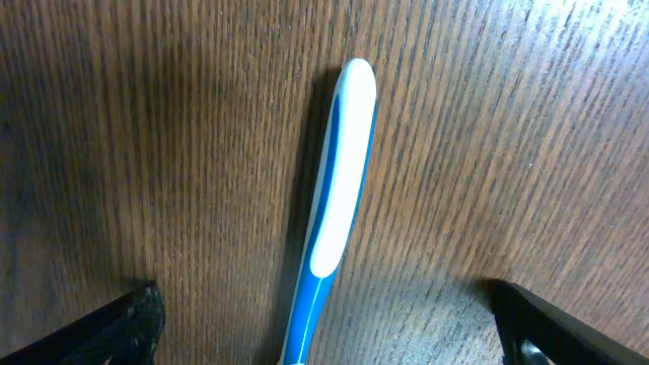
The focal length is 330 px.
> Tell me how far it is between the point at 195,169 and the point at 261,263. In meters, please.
Approx. 0.031m.
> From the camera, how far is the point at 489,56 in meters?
Approx. 0.070m.
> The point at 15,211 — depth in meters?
Approx. 0.085m.
